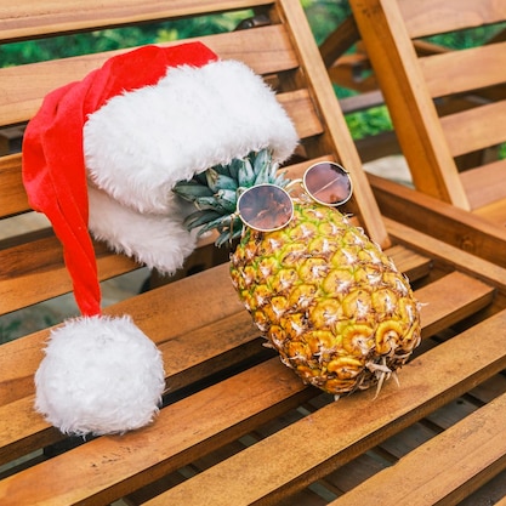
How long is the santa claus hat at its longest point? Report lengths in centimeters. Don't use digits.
Forty centimetres
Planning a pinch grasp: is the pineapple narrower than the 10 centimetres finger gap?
Nope
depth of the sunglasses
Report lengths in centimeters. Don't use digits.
One hundred nineteen centimetres
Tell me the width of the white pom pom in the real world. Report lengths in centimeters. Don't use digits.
Twelve centimetres
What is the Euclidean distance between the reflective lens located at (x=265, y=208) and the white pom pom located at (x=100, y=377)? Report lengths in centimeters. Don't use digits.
Twenty-three centimetres
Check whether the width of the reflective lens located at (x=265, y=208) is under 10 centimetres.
Yep
